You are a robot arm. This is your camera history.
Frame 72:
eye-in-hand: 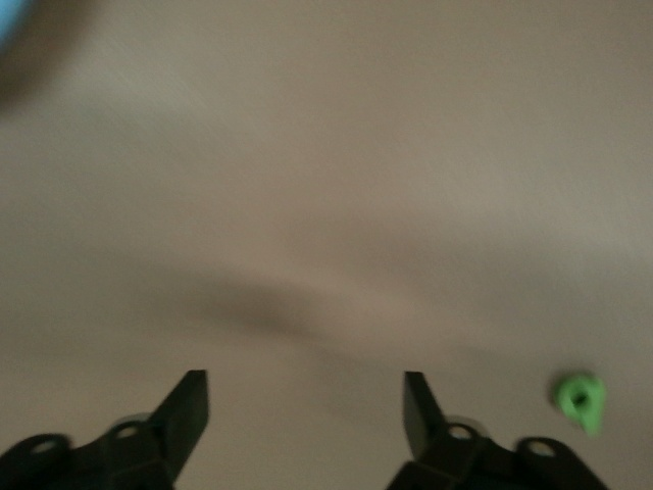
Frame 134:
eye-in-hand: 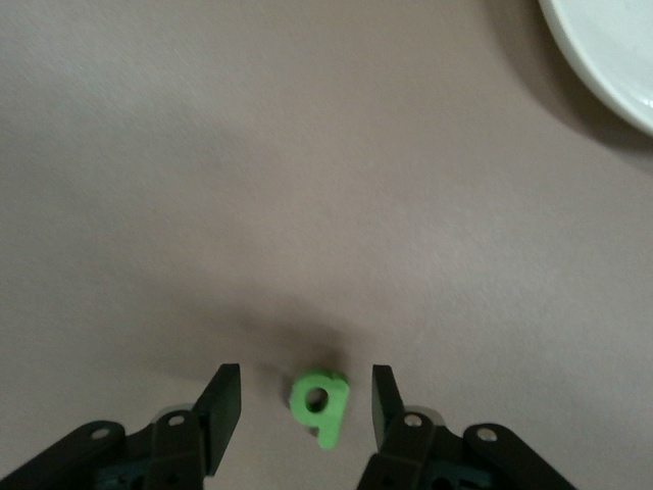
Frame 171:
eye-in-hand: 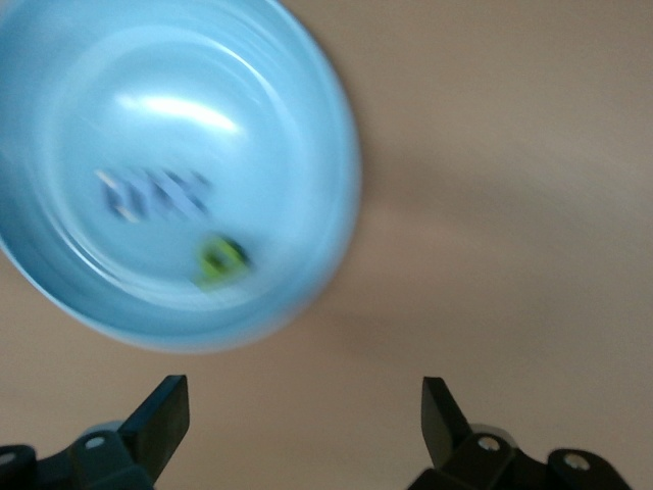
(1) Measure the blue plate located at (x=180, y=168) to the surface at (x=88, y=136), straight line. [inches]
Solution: 2.0
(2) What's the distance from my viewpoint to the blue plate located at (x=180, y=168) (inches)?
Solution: 8.5
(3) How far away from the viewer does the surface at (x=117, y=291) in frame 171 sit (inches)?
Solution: 9.1
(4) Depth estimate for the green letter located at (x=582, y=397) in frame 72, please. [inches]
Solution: 9.1
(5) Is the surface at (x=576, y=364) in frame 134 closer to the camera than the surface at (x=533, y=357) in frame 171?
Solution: yes
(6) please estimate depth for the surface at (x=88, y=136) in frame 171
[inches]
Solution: 8.3
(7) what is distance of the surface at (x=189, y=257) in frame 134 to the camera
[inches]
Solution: 6.6
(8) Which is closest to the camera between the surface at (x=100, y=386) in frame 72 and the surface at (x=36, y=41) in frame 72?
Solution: surface at (x=36, y=41) in frame 72
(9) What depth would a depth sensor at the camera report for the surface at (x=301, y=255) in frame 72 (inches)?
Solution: 8.3
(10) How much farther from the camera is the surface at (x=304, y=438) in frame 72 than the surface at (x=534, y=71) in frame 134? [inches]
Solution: 2.5
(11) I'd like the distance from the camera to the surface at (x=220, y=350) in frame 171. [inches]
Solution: 9.9
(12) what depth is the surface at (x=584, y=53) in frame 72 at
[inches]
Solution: 7.7
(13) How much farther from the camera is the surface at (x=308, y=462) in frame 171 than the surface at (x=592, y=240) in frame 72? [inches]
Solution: 2.4
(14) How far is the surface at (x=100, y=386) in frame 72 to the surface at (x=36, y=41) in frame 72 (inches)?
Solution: 6.9
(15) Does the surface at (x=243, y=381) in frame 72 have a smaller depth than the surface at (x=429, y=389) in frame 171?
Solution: no
